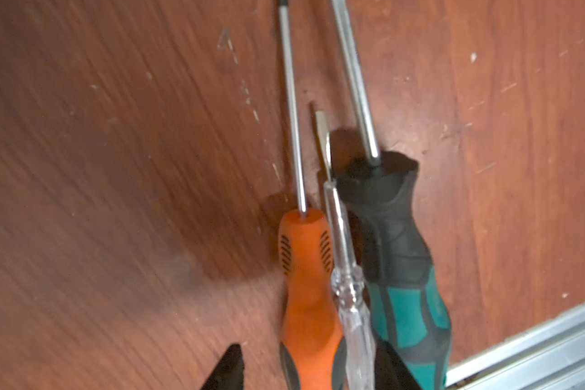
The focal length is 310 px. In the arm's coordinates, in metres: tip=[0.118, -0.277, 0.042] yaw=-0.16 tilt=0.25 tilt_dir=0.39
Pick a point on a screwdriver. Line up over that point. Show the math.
Screwdriver: at (377, 183)
Spot straight below the gripper: (309, 331)
Gap right in the image ≈ 0.023 m
Gap up in the image ≈ 0.046 m
Image right, in the arm's axes = (cos(yaw), sin(yaw)) = (cos(-0.16), sin(-0.16)) = (0.987, -0.159)
Image up, in the arm's axes = (-sin(yaw), cos(yaw)) = (0.159, 0.987)
Move = gap right × image right + gap up × image up = 0.023 × (0.987, -0.159) + 0.046 × (0.159, 0.987) = (0.030, 0.042) m
New position = tip + move = (0.118, -0.277) + (0.030, 0.042) = (0.148, -0.235) m
Length of the move = √(0.030² + 0.042²) = 0.052 m
Lined up before moving (within 0.02 m)? 0.052 ≥ 0.02, so no
